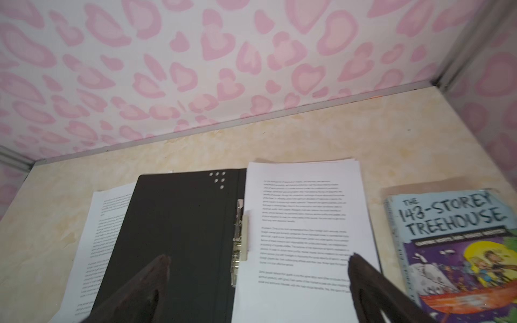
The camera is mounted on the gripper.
1. Is it true that the folder at (184, 221) is closer to the camera than the colourful paperback book at (455, 232)?
No
2. Suppose a radar at the camera lens pinged once. Would the echo off the folder at (184, 221) arrive after the echo off the colourful paperback book at (455, 232)?
Yes
3. If a tracker's offset is estimated x minus true x (rightward positive), and it put the estimate on the colourful paperback book at (455, 232) when the truth was the metal spine clip at (239, 246), is the offset negative or positive?
Positive
4. Which way should a wrist camera swing, left or right, to re-center its view from the colourful paperback book at (455, 232) to the metal spine clip at (239, 246)?
Left
